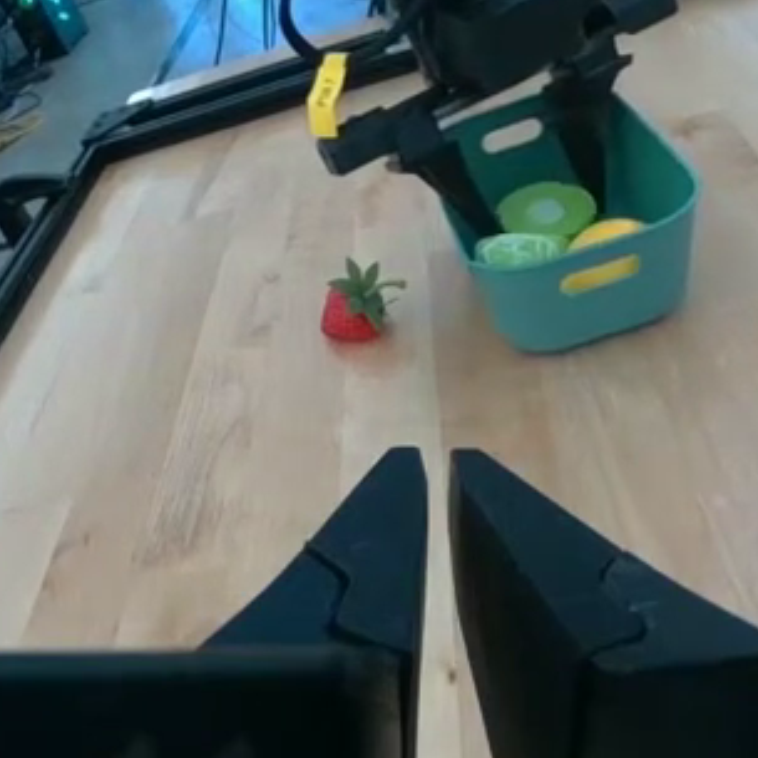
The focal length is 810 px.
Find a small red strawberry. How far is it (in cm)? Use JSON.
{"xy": [356, 306], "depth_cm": 40.6}
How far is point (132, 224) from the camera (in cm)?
62.1
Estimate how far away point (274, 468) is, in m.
0.371
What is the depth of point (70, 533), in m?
0.383
